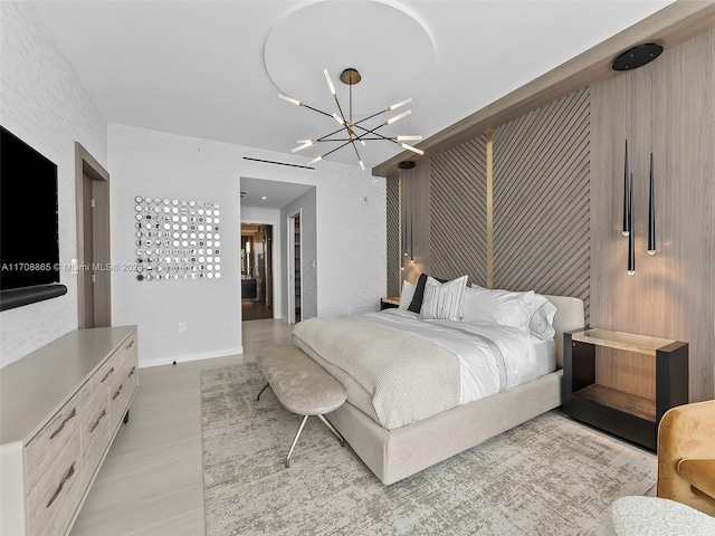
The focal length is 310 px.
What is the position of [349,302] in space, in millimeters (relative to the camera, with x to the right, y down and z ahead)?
(-142, 577, 5238)

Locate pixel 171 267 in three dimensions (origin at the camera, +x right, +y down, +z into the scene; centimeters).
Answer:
(-233, -1, 387)

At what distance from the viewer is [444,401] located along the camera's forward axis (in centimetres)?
186

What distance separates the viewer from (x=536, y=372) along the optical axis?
2.47 m

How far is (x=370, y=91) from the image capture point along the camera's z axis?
2795mm

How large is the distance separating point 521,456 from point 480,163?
3.04 m

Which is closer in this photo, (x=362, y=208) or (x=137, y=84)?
(x=137, y=84)

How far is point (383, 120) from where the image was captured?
357 cm

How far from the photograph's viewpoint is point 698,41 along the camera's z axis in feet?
6.88

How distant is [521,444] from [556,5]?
115 inches

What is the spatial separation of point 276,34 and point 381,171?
128 inches

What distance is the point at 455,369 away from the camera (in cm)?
196

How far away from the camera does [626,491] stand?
5.48 feet

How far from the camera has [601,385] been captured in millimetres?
2656

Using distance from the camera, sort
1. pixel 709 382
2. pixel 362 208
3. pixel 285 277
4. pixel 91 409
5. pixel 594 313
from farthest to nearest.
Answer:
pixel 285 277 > pixel 362 208 > pixel 594 313 > pixel 709 382 > pixel 91 409

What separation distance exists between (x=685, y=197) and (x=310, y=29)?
112 inches

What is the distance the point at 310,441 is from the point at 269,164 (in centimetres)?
370

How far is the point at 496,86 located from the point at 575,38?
707 mm

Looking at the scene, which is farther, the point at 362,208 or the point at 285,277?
the point at 285,277

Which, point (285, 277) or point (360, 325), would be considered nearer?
point (360, 325)

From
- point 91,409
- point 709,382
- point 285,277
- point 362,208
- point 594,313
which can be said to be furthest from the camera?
point 285,277

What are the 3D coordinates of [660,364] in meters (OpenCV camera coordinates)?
(1.91, 0.61, 1.95)

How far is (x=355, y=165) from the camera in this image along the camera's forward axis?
527 cm
